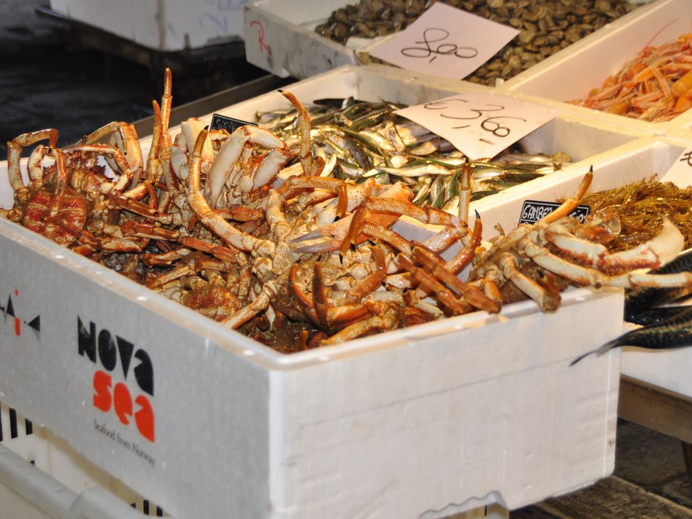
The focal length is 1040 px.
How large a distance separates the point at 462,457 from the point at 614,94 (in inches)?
92.4

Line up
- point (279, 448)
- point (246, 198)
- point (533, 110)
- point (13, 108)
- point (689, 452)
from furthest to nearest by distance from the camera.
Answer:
1. point (13, 108)
2. point (533, 110)
3. point (689, 452)
4. point (246, 198)
5. point (279, 448)

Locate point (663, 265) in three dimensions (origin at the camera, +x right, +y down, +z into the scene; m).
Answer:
(0.48, 0.01, 1.59)

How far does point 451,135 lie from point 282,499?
188 centimetres

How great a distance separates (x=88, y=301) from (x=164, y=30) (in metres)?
5.77

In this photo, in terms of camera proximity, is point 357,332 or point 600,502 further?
point 600,502

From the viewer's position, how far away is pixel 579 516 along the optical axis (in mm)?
3218

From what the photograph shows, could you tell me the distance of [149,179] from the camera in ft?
6.83

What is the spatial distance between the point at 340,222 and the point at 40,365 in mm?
540

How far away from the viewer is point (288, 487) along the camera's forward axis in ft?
4.06

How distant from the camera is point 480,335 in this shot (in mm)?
1371

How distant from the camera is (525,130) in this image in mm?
2937

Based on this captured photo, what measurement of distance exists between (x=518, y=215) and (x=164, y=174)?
858 millimetres

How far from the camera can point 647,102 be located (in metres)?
3.31

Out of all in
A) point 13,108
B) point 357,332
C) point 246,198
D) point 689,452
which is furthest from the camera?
point 13,108

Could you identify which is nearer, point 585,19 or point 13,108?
point 585,19

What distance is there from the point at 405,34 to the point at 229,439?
2803 mm

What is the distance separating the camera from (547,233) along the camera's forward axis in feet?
5.14

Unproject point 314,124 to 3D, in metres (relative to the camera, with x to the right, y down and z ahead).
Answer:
(-0.10, -0.42, 3.23)

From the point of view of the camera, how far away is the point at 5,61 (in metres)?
9.06

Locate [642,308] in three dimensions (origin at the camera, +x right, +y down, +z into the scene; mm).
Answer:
(507, 83, 1789)

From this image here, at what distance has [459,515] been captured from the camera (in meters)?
1.81

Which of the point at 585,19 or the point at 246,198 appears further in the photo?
the point at 585,19
